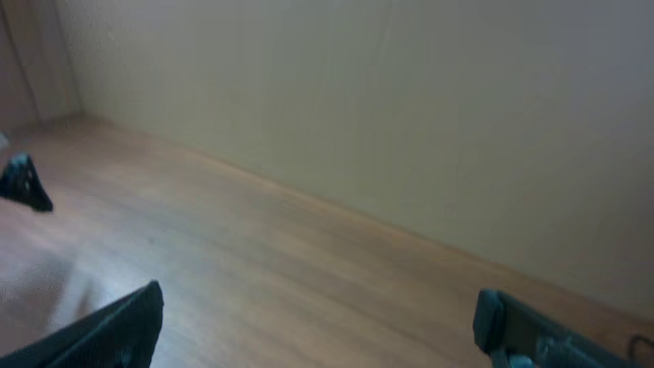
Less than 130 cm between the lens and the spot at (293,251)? Yes
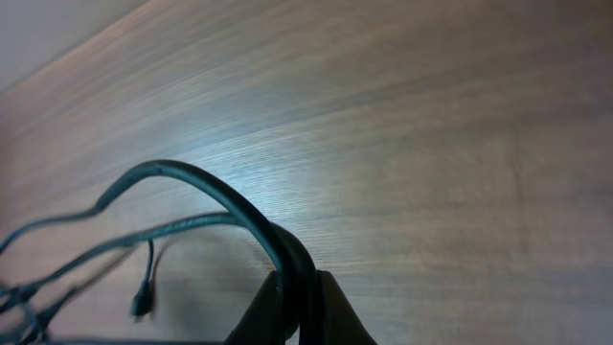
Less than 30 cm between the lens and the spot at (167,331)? No
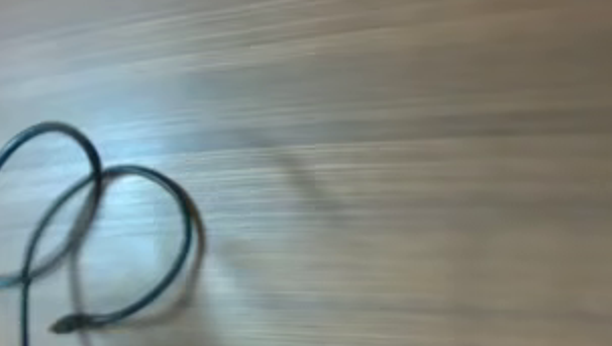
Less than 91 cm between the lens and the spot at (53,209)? Yes
